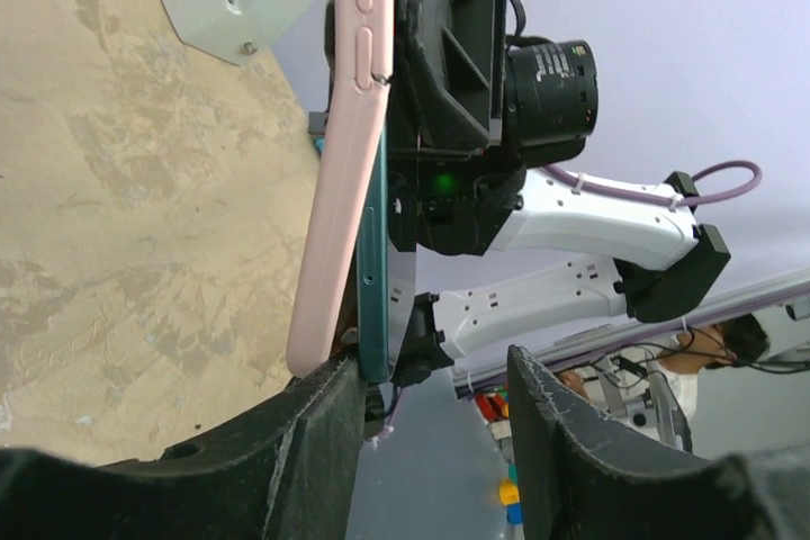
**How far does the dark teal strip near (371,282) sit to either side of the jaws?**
16 millimeters to the left

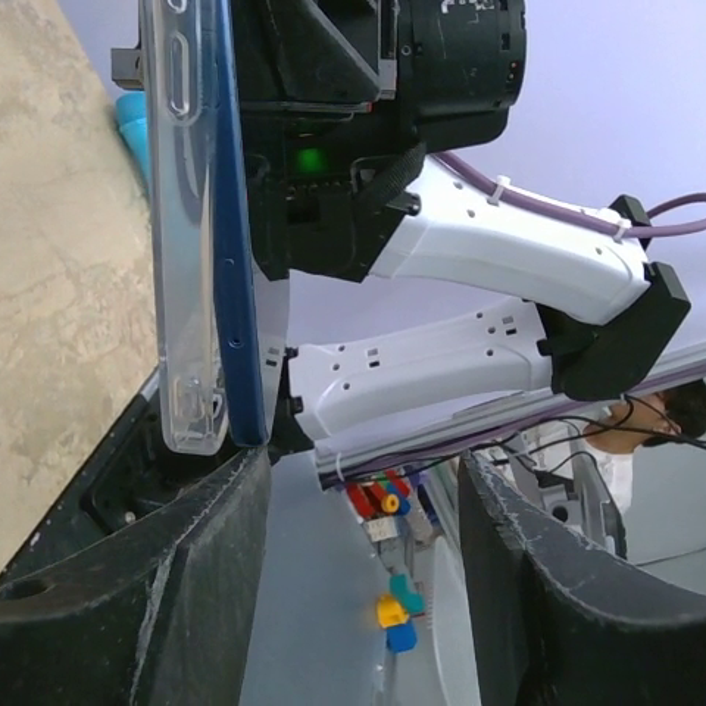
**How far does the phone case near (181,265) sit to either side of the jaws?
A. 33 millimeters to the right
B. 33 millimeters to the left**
B.

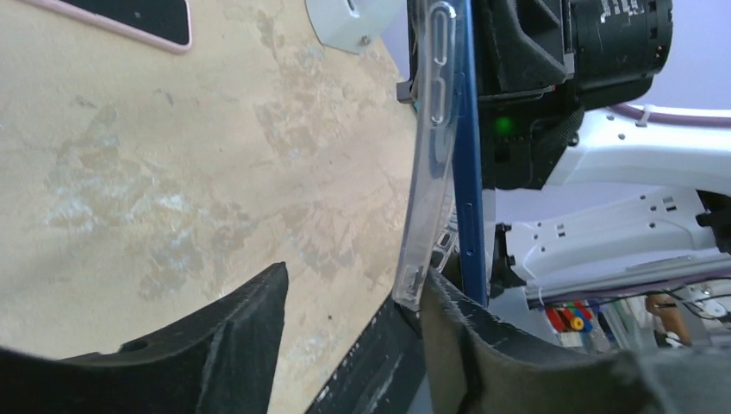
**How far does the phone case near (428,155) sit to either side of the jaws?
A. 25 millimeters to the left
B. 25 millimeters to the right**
B.

